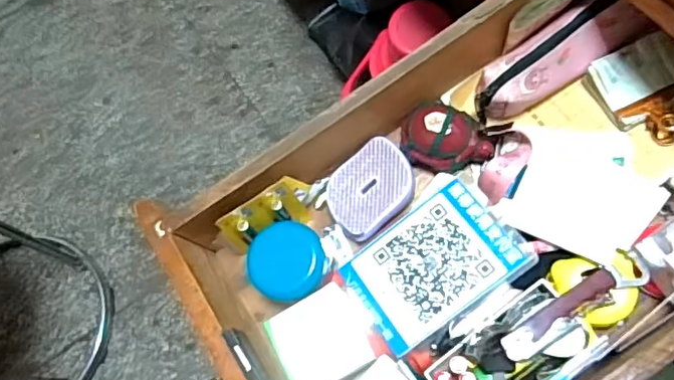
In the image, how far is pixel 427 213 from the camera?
520 mm

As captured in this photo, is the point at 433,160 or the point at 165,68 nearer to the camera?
the point at 433,160

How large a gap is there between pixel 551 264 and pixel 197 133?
919mm

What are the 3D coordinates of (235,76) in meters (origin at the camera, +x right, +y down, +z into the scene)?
(-0.229, -0.254, 1.289)

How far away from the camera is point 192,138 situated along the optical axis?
1245 millimetres

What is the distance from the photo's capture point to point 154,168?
4.000ft

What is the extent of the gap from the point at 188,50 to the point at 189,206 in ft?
3.02

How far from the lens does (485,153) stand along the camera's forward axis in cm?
52.2

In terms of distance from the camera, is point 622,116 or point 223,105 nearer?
point 622,116

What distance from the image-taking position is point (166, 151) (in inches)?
48.62

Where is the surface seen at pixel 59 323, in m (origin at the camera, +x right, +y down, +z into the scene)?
(-0.543, 0.260, 1.120)

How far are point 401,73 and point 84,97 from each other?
1.02 metres

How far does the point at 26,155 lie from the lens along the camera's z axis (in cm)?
124.4

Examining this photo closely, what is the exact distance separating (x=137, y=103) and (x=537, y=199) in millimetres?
1013

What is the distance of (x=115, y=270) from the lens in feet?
3.77

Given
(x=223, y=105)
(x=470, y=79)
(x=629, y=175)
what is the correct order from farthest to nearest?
(x=223, y=105)
(x=470, y=79)
(x=629, y=175)

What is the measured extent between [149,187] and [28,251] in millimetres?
268

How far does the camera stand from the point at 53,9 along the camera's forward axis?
1.37 metres

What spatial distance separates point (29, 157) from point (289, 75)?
0.59 meters

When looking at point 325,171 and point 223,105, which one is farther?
point 223,105

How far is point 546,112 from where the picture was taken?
1.788ft

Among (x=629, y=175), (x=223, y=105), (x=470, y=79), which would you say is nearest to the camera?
(x=629, y=175)

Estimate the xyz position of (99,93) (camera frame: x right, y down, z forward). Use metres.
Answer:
(-0.537, -0.217, 1.291)
